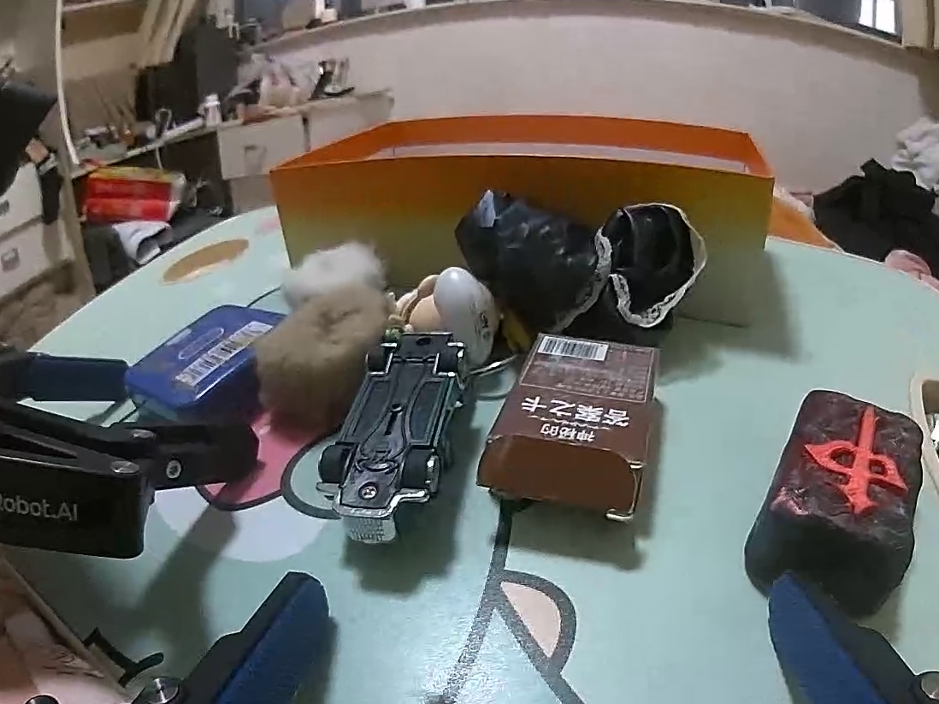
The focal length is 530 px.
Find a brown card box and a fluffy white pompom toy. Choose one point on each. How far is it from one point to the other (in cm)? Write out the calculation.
Brown card box: pixel (570, 439), depth ≈ 12.8 cm
Fluffy white pompom toy: pixel (346, 265), depth ≈ 20.9 cm
Gap in the image plane ≈ 11.7 cm
Depth gap = 20.9 - 12.8 = 8.1 cm
Distance = √(gap in the image plane² + depth gap²) = √(11.7² + 8.1²) = 14.2 cm
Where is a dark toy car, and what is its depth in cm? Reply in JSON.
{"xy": [389, 454], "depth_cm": 12.6}
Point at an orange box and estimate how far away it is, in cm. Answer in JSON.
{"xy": [399, 184], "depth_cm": 21.4}
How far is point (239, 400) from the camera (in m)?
0.18
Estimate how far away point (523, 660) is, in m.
0.11
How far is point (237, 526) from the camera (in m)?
0.14
